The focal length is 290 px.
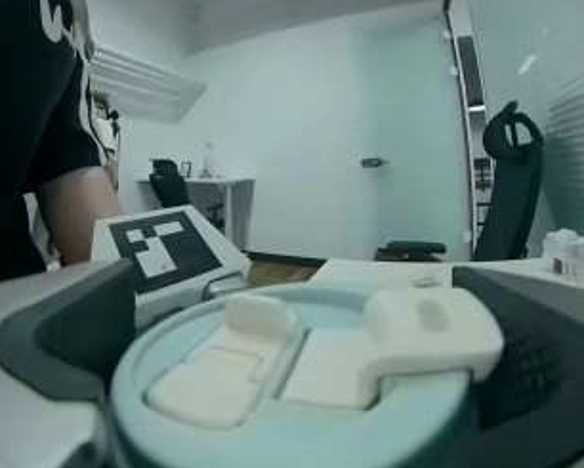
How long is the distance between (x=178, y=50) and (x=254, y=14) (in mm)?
1116

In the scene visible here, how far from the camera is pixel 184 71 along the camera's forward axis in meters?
3.097

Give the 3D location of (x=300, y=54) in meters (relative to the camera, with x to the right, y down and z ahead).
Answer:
(0.091, -1.746, 2.441)

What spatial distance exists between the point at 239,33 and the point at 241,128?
3.795ft

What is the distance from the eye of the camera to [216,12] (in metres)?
2.747

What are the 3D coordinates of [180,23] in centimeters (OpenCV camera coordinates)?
(-146.1, -253.9, 279.0)

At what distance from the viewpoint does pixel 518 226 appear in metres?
0.618

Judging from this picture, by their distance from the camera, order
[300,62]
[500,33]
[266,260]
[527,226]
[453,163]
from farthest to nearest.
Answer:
[266,260]
[300,62]
[453,163]
[500,33]
[527,226]

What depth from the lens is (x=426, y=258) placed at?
101.4cm

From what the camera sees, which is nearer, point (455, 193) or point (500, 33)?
point (500, 33)

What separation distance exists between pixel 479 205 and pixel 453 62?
1.216 m

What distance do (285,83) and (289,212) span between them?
4.338 feet

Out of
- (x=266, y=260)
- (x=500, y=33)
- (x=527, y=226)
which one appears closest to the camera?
(x=527, y=226)

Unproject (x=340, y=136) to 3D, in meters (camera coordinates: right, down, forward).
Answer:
(0.451, -0.862, 2.478)

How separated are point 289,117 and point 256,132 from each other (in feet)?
1.350

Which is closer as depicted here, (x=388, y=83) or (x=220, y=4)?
(x=388, y=83)

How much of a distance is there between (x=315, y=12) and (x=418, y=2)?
3.402 feet

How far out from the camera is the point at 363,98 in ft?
7.529

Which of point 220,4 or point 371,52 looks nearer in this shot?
point 371,52

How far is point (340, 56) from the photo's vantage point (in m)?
2.278

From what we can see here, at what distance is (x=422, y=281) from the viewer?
53.8 cm

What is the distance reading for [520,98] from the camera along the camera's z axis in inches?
32.43

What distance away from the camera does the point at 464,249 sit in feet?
7.475
